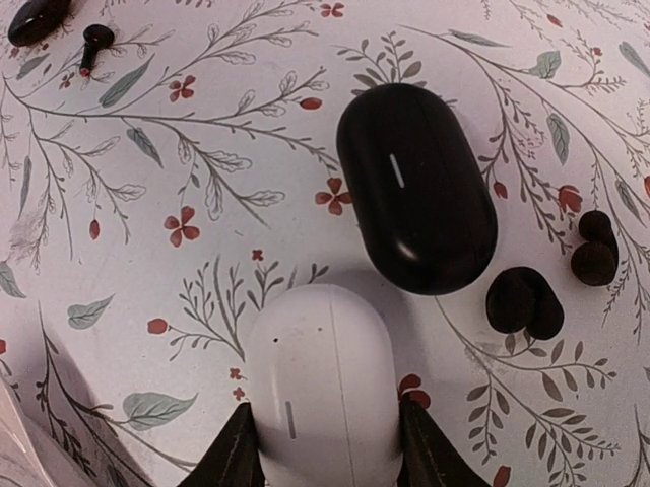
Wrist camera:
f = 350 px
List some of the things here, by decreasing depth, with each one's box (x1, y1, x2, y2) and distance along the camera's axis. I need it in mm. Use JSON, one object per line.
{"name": "black earbud", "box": [79, 24, 115, 77], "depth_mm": 135}
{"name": "black oval object", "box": [578, 210, 613, 244], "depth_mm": 96}
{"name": "black oval object", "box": [485, 270, 536, 334], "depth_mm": 92}
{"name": "black earbud", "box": [485, 267, 565, 340], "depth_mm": 92}
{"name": "black oval object", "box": [571, 241, 618, 287], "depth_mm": 91}
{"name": "black earbud", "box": [571, 210, 619, 286], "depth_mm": 90}
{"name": "black oval object", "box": [337, 84, 498, 295], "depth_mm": 86}
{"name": "white object", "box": [247, 285, 402, 487], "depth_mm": 76}

